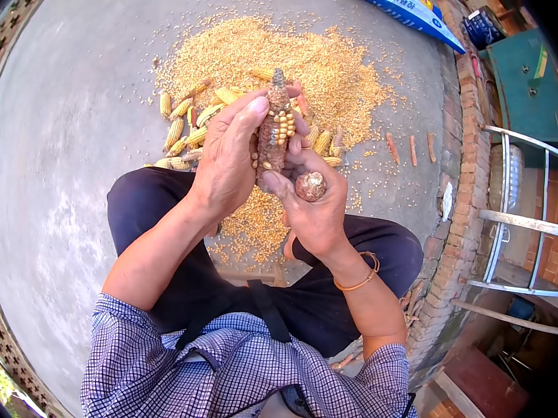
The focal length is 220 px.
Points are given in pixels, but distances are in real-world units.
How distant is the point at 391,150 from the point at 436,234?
52.7cm

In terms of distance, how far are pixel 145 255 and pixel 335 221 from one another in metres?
0.21

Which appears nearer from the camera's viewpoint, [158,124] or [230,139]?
[230,139]

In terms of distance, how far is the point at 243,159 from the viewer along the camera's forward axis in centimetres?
17.2

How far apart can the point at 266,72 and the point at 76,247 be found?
43.42 inches

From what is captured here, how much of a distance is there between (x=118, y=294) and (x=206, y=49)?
2.665 ft

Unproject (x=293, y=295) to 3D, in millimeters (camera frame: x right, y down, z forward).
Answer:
(31, 175, 412)

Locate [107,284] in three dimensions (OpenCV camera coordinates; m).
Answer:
(-0.235, 0.107, 0.212)

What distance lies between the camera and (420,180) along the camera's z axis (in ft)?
2.69

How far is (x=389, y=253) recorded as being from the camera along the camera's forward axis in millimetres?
319

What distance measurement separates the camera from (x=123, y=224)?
9.25 inches

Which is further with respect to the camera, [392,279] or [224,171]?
[392,279]

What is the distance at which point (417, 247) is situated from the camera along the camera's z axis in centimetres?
31.0

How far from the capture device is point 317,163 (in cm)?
20.8

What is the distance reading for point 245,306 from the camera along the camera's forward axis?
0.38 meters

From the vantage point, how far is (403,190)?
81.6 cm

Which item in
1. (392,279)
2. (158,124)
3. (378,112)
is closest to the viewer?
(392,279)

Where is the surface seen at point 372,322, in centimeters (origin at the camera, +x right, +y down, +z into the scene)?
(14.9, 17.6, 28.0)

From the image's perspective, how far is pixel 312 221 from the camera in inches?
8.45

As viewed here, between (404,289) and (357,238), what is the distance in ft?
0.45

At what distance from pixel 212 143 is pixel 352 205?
0.71 metres

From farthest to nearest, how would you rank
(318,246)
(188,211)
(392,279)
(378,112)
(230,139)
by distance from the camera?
(378,112), (392,279), (318,246), (188,211), (230,139)

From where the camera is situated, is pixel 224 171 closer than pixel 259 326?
Yes
